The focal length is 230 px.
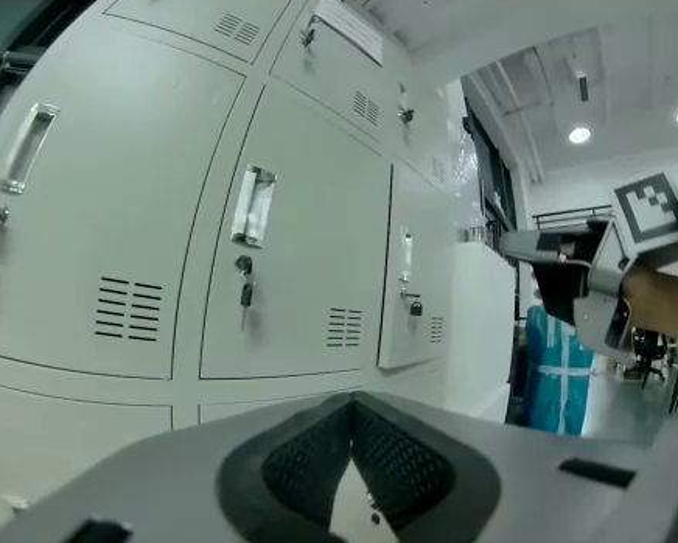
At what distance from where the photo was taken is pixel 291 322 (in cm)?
31.0

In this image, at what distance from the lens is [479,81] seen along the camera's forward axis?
304.1 cm

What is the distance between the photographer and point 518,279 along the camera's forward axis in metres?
4.218

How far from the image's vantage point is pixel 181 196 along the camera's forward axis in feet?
0.766

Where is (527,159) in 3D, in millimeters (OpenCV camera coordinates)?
(4577, -2783, 4449)

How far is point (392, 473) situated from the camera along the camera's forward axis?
0.234 feet

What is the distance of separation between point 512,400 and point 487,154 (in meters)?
4.278

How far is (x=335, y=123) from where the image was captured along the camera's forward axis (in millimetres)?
383

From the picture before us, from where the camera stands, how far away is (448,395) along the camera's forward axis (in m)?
0.567

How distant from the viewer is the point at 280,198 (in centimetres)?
31.2

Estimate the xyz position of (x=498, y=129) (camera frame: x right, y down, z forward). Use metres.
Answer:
(3.114, -2.831, 3.670)

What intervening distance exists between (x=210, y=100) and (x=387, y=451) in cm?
39.6

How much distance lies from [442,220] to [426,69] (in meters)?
1.414

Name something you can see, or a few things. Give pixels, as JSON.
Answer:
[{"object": "open locker", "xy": [64, 218]}]

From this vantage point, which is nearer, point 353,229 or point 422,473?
point 422,473

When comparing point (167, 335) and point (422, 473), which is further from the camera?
point (167, 335)

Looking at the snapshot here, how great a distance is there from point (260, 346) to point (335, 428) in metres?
0.217

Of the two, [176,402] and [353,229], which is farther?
[353,229]
